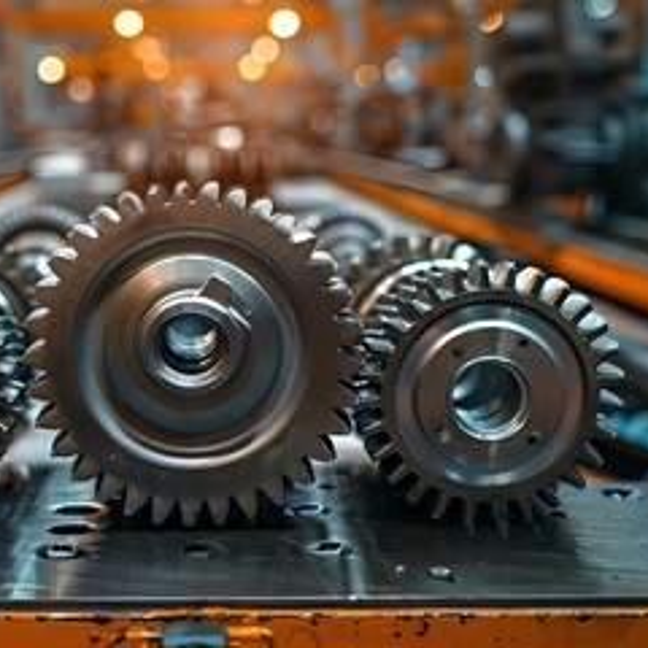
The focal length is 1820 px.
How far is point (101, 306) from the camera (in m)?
1.082
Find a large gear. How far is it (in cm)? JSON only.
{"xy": [193, 352], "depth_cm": 111.5}
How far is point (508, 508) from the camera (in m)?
1.115
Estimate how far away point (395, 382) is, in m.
1.091
